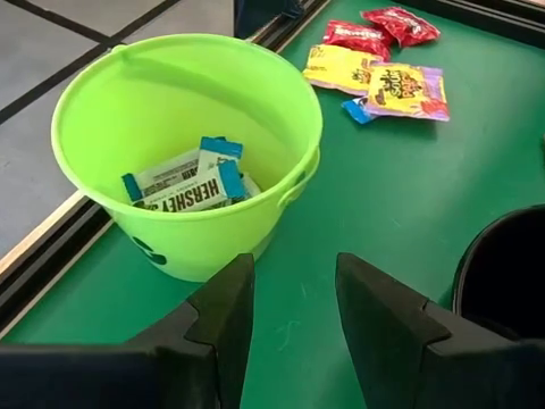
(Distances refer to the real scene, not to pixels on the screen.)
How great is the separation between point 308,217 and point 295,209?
13 millimetres

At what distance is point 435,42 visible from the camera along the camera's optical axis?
0.458 metres

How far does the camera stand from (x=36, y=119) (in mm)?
1522

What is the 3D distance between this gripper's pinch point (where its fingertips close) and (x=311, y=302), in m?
0.163

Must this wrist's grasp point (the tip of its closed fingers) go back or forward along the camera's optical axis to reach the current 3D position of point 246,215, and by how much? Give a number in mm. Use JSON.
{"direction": "forward", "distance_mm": 68}

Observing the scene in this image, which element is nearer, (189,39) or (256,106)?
(189,39)

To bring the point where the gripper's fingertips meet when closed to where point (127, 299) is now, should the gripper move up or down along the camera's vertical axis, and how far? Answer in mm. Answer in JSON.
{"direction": "down", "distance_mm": 47}

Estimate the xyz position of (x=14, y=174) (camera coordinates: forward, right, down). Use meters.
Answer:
(1.354, -0.971, -0.113)

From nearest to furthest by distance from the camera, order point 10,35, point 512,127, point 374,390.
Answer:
1. point 374,390
2. point 512,127
3. point 10,35

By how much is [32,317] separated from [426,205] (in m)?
0.314

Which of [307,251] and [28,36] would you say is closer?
[307,251]

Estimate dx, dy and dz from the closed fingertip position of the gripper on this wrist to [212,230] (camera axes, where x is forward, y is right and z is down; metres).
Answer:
(0.069, -0.037, -0.008)

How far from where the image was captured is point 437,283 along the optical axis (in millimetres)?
278

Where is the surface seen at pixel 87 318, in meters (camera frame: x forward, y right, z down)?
(0.247, -0.126, 0.078)

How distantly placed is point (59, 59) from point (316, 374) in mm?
2039

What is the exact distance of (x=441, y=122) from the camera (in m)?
0.378

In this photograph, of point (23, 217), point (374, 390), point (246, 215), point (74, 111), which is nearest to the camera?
point (374, 390)

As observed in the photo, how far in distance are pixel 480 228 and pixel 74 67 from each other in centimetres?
193.7

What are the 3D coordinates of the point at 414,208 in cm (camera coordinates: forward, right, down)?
(31.6, 12.2, 0.3)

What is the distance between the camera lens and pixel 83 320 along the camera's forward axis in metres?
0.246

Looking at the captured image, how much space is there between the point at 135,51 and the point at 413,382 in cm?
23.6

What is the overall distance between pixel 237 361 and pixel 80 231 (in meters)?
0.242

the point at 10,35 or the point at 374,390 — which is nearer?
the point at 374,390

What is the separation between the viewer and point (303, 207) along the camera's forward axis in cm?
31.1

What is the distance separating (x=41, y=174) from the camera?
136.1 centimetres

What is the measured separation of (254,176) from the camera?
0.280 metres

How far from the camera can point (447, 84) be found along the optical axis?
413 mm
